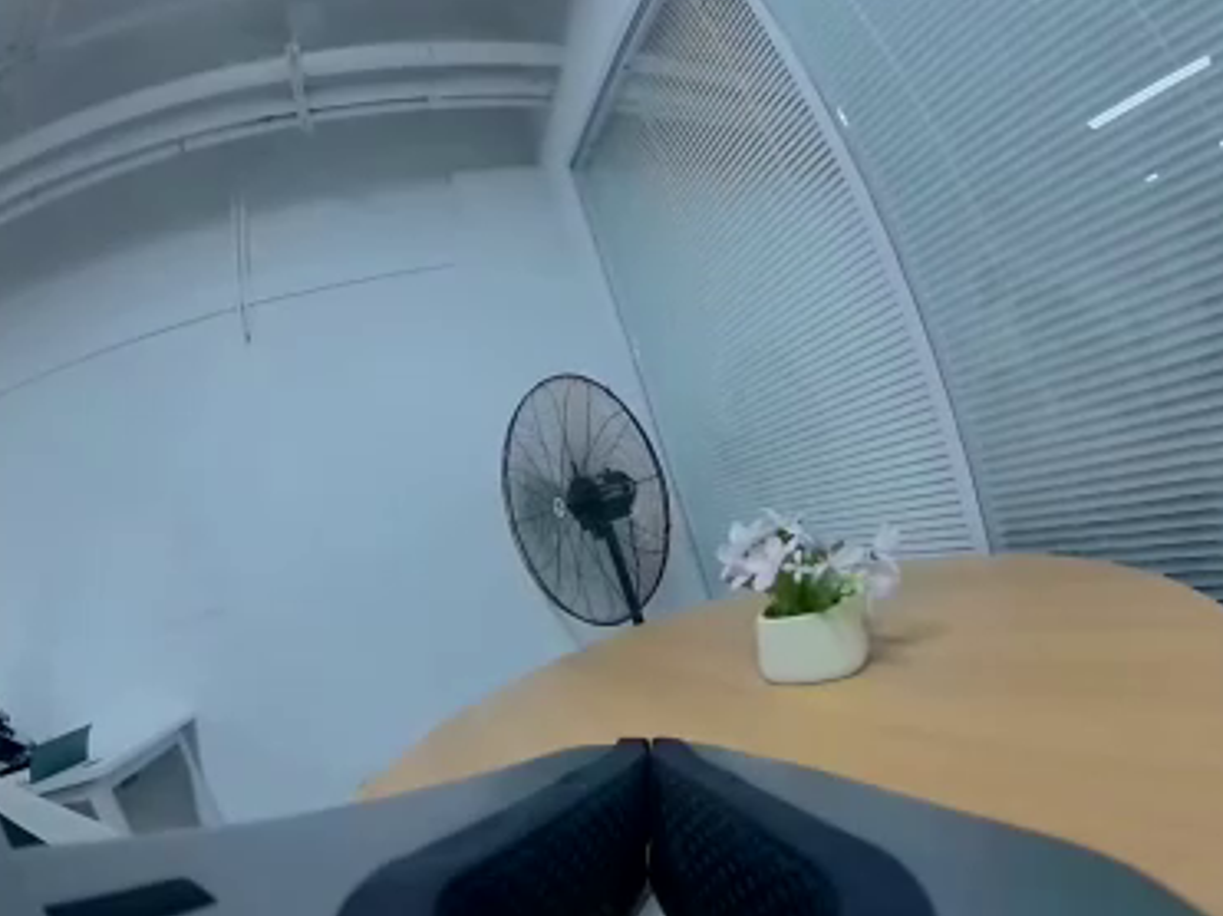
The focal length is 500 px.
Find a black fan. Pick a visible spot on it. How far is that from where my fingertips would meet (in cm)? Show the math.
Where the fingertips would meet: at (617, 729), depth ≈ 10.7 cm
Black fan: at (585, 486), depth ≈ 150.7 cm
Ahead = object depth - fingertip depth = 150.7 - 10.7 = 140.0 cm
Right of the fingertips ≈ -18.5 cm
Down from the fingertips ≈ -8.0 cm
Straight-line distance = √(ahead² + right² + down²) = √(140.0² + (-18.5)² + (-8.0)²) = 141.4 cm
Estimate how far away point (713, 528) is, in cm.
163.3
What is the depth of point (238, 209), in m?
1.56
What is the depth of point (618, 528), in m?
1.56
